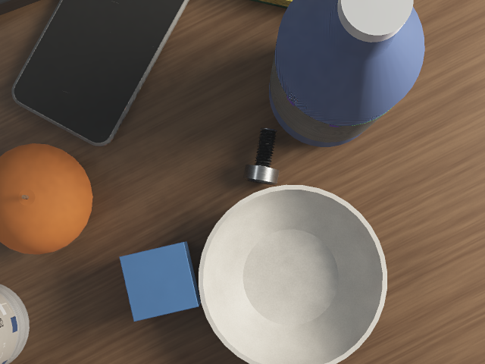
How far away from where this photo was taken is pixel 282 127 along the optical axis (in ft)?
2.511

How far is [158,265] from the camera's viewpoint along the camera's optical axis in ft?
2.364

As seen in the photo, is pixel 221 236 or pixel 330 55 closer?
pixel 330 55

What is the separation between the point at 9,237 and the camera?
0.709 metres

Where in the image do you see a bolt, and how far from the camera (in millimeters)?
(263, 160), 750 millimeters

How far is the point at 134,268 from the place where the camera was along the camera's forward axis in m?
0.721

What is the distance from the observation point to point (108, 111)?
0.759m

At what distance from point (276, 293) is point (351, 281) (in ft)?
0.166

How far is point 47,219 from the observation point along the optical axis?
70.2 centimetres

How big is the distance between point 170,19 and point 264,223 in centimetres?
15.1

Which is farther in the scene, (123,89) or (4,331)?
(123,89)

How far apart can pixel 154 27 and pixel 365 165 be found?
170 millimetres

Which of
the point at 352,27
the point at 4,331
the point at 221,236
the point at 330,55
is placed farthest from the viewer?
the point at 221,236

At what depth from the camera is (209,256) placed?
28.79 inches

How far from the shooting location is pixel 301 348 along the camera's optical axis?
0.743 metres

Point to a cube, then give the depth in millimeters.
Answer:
(160, 281), 720 millimeters

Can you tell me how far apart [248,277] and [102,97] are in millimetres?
155

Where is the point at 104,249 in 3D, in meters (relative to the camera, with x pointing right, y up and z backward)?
(-0.093, -0.045, -0.763)

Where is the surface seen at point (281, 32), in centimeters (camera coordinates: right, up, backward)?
(2.0, 7.6, -57.9)
